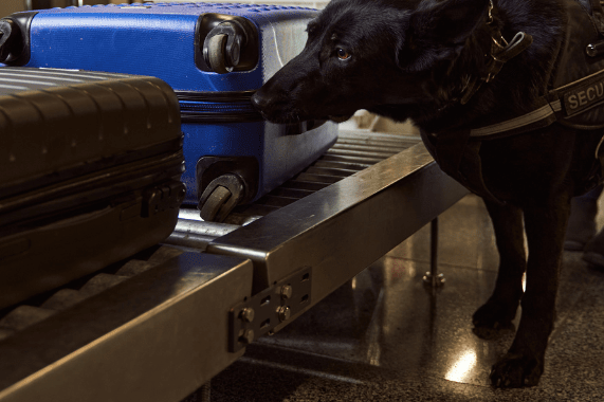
Now find how far the black dog harness at [572, 83] is from the blue hard-shell suitcase at [195, 75]. Measure in m.
about 0.60 m
What's the z-distance of the spot at [359, 88] from the camera? Measure in m.
about 1.73 m
What distance is the blue hard-shell suitcase at [195, 75] from the camera at? Measure in m.
about 1.78 m
Depth of the black dog harness at [572, 83] from the viewer? Measure in m.
about 1.81 m
Determine whether the spot at [535, 194] is located at a distance greater than 3.7 m from the camera. Write 1 for yes and 0 for no.
0
